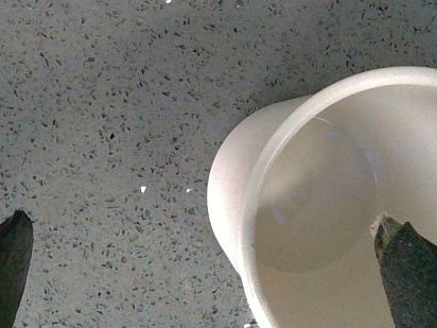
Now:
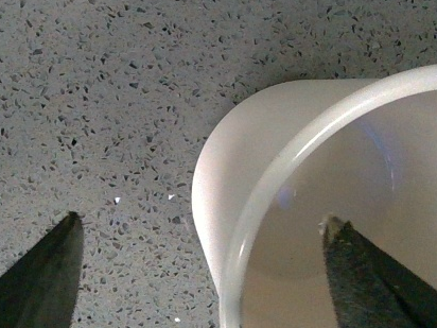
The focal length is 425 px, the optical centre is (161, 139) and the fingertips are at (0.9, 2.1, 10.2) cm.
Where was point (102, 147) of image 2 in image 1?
[135, 142]
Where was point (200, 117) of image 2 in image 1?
[218, 124]
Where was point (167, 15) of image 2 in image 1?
[197, 40]
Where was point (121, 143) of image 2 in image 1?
[151, 141]
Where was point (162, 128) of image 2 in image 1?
[186, 131]
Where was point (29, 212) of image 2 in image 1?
[67, 193]
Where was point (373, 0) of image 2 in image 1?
[364, 43]
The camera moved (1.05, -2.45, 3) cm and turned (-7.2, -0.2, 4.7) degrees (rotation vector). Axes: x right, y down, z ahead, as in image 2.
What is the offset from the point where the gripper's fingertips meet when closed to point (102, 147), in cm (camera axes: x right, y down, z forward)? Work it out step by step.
Same point in image 1: (135, 142)
Lens distortion: small
Corrected for the turn = (135, 142) rotated by (7.2, 0.2, -4.7) degrees = (134, 91)
Disparity in y = 91 − 147 = -56 px
Pixels from centre = 91 − 139 = -48 px
Depth = (focal length × move down − pixels from centre × move ahead) ÷ disparity = (425 × (-2.45) − (-48) × 3) ÷ (-56) = (-1041.25 − (-144)) ÷ (-56) = -897.25 ÷ (-56) = 16.0 cm
Right of the camera = (x − centre x) × depth ÷ focal length = (102 − 161) × 16.0 ÷ 425 = -2.2 cm
Down from the camera = (y − centre y) × depth ÷ focal length = (147 − 139) × 16.0 ÷ 425 = 0.3 cm
Offset = (right, down, depth) − fingertips = (-2.2, 0.3, 16.0) − (0.9, 2.1, 10.2) = (-3.1, -1.8, 5.8) cm
Between the fingers? no
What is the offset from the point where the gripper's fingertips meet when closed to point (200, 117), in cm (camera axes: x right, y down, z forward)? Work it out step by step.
Same point in image 1: (218, 124)
Lens distortion: small
Corrected for the turn = (218, 124) rotated by (7.2, 0.2, -4.7) degrees = (217, 65)
Disparity in y = 65 − 117 = -52 px
Pixels from centre = 65 − 139 = -74 px
Depth = (focal length × move down − pixels from centre × move ahead) ÷ disparity = (425 × (-2.45) − (-74) × 3) ÷ (-52) = (-1041.25 − (-222)) ÷ (-52) = -819.25 ÷ (-52) = 15.8 cm
Right of the camera = (x − centre x) × depth ÷ focal length = (200 − 161) × 15.8 ÷ 425 = 1.4 cm
Down from the camera = (y − centre y) × depth ÷ focal length = (117 − 139) × 15.8 ÷ 425 = -0.8 cm
Offset = (right, down, depth) − fingertips = (1.4, -0.8, 15.8) − (0.9, 2.1, 10.2) = (0.5, -2.9, 5.6) cm
Between the fingers? no
